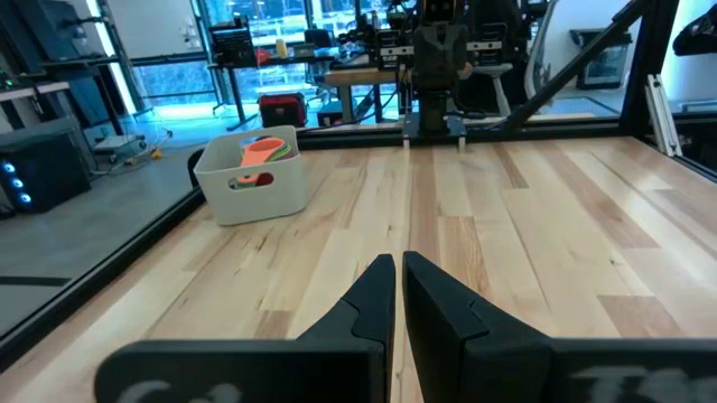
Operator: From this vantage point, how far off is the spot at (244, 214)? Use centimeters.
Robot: Approximately 48.5 centimeters.
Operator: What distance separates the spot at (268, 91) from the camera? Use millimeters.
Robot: Approximately 4260 millimeters.
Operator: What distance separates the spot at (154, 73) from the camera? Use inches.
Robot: Approximately 178.3 inches.
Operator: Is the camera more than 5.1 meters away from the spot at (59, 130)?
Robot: No.
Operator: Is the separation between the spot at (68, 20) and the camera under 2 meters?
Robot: No.
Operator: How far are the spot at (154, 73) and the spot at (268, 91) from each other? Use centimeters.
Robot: Approximately 157.2 centimeters.
